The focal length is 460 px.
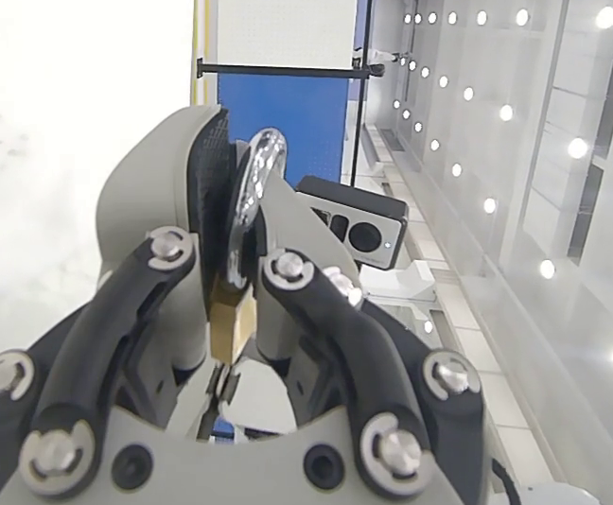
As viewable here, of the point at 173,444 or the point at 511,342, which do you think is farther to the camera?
the point at 511,342

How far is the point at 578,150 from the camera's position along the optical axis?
5.285m

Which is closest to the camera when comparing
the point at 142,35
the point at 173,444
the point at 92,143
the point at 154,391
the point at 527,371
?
the point at 173,444

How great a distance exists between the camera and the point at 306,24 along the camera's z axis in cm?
261.4

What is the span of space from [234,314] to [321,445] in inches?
2.30

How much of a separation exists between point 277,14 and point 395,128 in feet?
16.754

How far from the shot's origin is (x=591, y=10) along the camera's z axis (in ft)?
15.916

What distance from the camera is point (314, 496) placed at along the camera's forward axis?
0.067 m

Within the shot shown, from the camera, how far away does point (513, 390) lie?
6.189 m

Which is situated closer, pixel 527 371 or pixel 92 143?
pixel 92 143

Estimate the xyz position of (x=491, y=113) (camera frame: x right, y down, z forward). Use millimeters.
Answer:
(2572, -1909, 6392)

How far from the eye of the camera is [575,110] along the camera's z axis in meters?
5.258

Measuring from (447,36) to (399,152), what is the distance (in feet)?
6.421

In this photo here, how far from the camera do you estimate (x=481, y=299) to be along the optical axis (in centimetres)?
668.0

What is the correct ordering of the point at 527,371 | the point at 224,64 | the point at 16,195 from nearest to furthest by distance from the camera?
the point at 16,195, the point at 224,64, the point at 527,371

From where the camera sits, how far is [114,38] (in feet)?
1.059

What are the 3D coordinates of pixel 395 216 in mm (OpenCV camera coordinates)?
(47, -20, 251)

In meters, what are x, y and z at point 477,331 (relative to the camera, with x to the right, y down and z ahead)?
(2.226, 1.002, 6.629)

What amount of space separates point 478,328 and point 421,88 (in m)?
3.599

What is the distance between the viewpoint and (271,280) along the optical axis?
94mm

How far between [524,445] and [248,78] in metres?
5.115

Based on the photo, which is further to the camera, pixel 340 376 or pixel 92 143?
pixel 92 143

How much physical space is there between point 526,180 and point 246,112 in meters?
4.379
